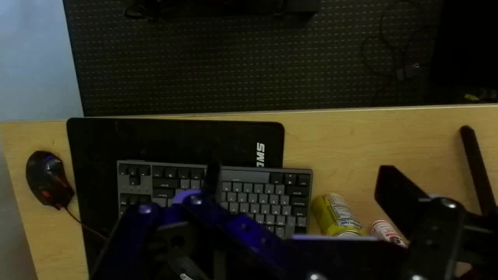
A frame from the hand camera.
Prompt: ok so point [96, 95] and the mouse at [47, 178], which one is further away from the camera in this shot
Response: point [96, 95]

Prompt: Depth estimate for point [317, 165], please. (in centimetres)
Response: ~51.3 centimetres

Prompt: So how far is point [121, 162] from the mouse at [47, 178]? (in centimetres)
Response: ~14.5 centimetres

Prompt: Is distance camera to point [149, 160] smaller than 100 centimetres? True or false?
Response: true

